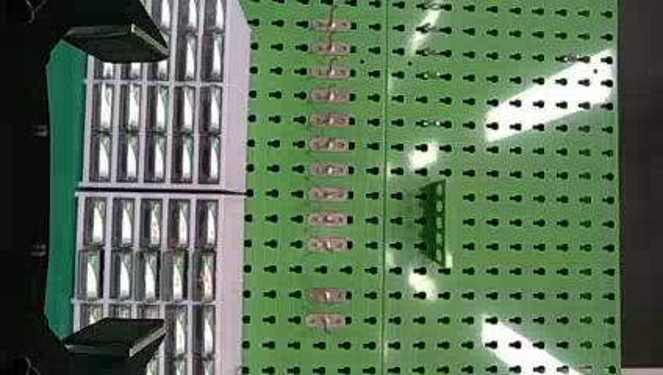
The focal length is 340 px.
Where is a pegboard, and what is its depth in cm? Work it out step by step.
Pixel: (473, 83)
Opposite edges: (250, 187), (616, 185)
Apparent span = √((616 - 250)² + (187 - 185)²) = 366 px
Actual span ≈ 75.2 cm
Depth = focal length × actual span / apparent span = 340 × 75.2 / 366 = 69.9 cm
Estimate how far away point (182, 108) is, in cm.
52.2
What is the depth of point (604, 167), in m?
0.694
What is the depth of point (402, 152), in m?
0.681
